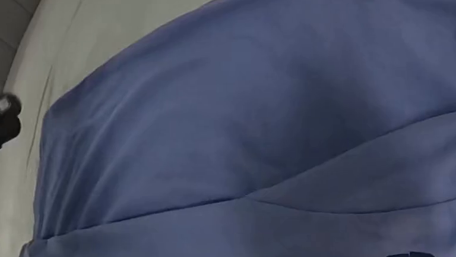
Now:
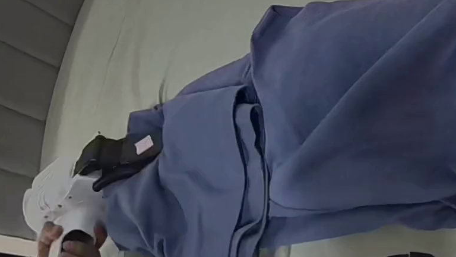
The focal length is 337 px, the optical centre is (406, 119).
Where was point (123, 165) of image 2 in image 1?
moved
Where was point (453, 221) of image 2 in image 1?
out of view
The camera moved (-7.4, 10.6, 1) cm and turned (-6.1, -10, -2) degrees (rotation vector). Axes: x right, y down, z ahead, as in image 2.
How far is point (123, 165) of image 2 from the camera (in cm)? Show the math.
Same point in image 1: it moved, so can't triangulate
Depth ≈ 25.1 cm
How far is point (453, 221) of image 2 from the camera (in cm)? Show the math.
Same point in image 1: out of view, so can't triangulate
Depth ≈ 17.9 cm
